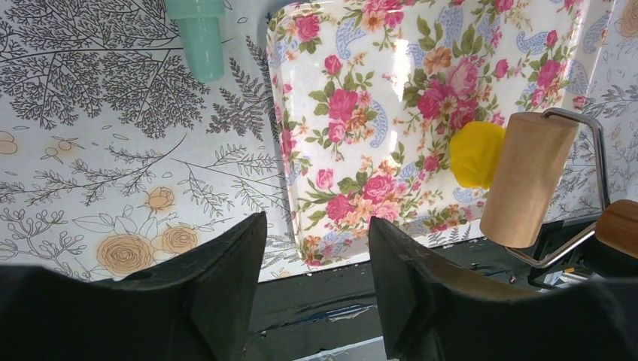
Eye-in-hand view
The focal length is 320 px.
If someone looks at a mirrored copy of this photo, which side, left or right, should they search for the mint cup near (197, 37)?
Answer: right
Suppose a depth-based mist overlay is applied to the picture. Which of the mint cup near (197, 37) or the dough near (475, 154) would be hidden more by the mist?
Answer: the dough
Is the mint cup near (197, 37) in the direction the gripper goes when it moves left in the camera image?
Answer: yes
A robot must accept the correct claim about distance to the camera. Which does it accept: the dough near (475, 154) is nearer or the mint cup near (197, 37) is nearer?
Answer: the mint cup is nearer
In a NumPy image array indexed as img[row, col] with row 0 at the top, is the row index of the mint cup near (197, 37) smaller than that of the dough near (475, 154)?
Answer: yes
